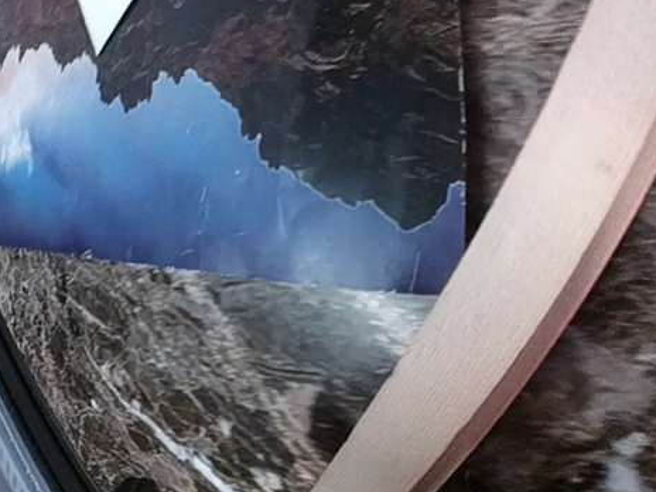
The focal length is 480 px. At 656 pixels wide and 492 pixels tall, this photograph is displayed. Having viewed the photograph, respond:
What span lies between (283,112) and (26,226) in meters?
0.154

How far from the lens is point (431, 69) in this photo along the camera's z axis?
3.53 inches

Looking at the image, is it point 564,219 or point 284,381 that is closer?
point 564,219

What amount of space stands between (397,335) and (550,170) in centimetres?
5.0

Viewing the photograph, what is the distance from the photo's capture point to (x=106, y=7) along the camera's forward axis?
148 mm

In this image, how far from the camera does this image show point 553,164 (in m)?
0.065

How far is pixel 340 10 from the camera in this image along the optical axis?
9.9 cm

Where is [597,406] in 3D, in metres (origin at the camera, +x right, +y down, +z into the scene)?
(0.052, 0.030, 0.080)

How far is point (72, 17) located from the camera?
0.531ft

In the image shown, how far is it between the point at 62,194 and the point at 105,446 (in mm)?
104

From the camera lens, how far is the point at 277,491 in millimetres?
123

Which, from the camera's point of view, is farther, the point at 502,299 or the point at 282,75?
the point at 282,75

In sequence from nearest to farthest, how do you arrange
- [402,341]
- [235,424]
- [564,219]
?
[564,219], [402,341], [235,424]

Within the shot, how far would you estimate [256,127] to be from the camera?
11.4 cm

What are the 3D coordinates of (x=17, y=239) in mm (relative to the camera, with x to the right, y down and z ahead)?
(-148, -4, 199)

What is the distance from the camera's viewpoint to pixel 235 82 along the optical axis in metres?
0.116

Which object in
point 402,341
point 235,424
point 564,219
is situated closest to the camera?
point 564,219

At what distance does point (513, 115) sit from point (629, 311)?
0.138 feet

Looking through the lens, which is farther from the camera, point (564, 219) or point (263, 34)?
point (263, 34)

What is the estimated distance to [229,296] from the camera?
0.127 metres

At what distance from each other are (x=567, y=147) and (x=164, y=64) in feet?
0.373

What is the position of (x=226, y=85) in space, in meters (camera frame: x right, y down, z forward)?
(-0.026, -0.041, 0.118)

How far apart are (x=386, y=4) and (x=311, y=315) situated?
0.236 ft
